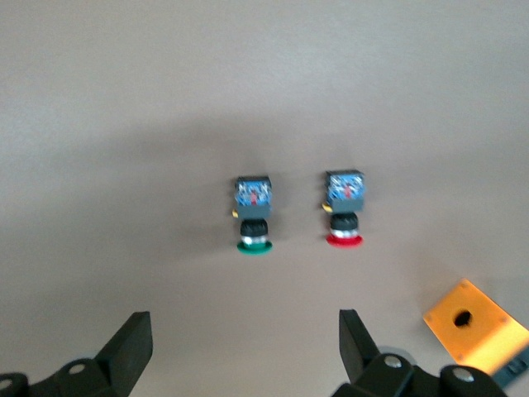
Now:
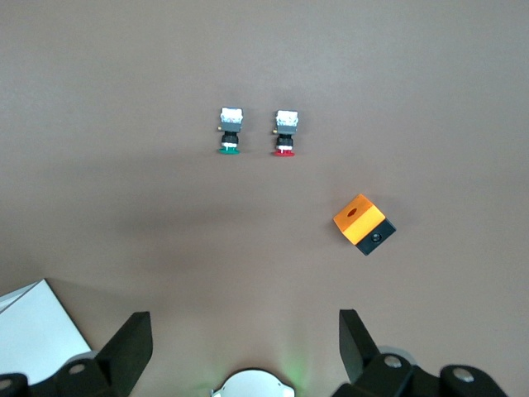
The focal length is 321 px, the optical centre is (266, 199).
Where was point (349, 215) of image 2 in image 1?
[458, 323]
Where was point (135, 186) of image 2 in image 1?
[115, 308]
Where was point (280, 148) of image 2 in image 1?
[338, 234]
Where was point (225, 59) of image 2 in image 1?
[231, 100]
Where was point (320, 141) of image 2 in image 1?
[398, 210]
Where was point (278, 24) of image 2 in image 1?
[315, 28]
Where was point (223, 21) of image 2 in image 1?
[221, 35]
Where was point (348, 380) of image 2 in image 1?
on the gripper
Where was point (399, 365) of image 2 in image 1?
on the gripper
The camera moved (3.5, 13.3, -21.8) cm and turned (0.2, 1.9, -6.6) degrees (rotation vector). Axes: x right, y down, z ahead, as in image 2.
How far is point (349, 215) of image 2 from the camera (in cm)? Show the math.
Same point in image 1: (458, 323)
Lens distortion: small
Without the rotation = (458, 323) rotated by (-0.2, -1.9, 6.6) degrees = (429, 342)
Shift in y = 342 - 215 = 127 px
Pixels from centre = 342 - 199 = 143 px
Depth = (focal length * move down - pixels from centre * move ahead) / shift = (321 * 13.3 - 143 * (-21.8)) / 127 = (4269.3 - (-3117.4)) / 127 = 7386.7 / 127 = 58.2 cm
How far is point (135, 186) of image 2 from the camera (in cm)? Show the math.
Same point in image 1: (115, 308)
Lens distortion: small
Without the rotation = (115, 308) rotated by (-0.2, -1.9, 6.6) degrees = (90, 292)
Shift in y = 292 - 186 = 106 px
Pixels from centre = 292 - 199 = 93 px
Depth = (focal length * move down - pixels from centre * move ahead) / shift = (321 * 13.3 - 93 * (-21.8)) / 106 = (4269.3 - (-2027.4)) / 106 = 6296.7 / 106 = 59.4 cm
